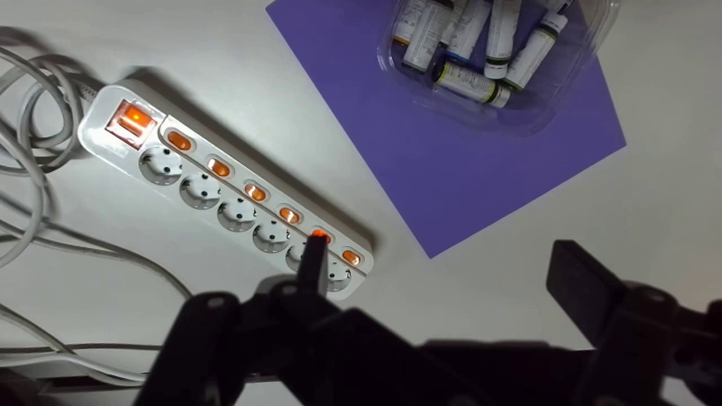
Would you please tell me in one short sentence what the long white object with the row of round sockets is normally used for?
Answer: It is normally used to power several electrical devices from one outlet.
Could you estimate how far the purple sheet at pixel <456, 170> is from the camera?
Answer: 18.2 in
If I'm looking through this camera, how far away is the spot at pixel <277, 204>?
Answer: 16.7 in
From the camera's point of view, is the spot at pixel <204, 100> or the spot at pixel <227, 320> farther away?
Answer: The spot at pixel <204, 100>
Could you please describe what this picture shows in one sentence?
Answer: A black gripper reaches over a pale surface holding a white power strip with orange switches, some coiled cables, and a clear plastic container of small labelled vials partly resting on a purple sheet.
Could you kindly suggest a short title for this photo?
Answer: Power strip and vials on a table
